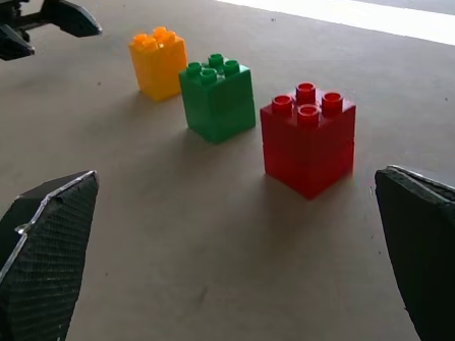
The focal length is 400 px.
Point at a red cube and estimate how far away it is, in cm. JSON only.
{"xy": [308, 138], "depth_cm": 17.3}
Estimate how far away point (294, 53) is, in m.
0.33
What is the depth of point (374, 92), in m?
0.26
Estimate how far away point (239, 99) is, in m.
0.23
